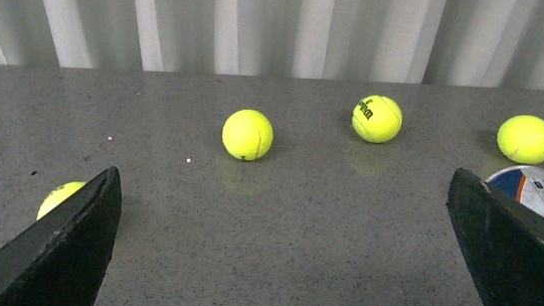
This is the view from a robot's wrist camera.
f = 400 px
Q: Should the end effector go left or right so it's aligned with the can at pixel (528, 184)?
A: Right.
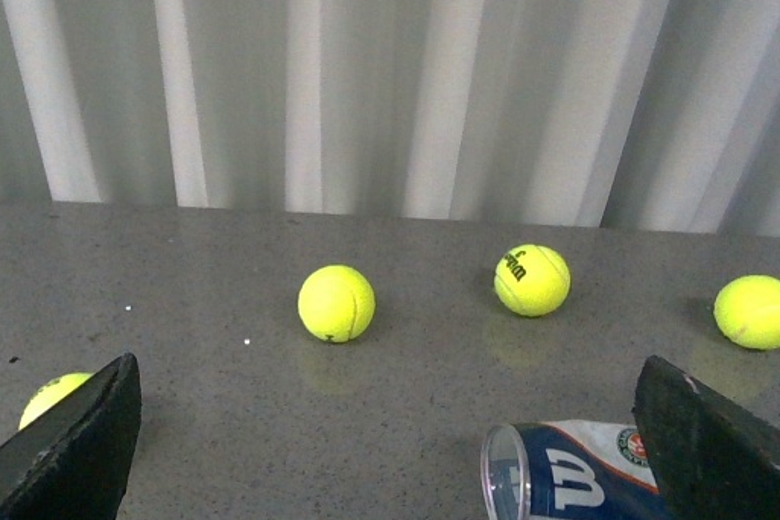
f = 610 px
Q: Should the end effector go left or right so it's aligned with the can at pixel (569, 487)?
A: Right.
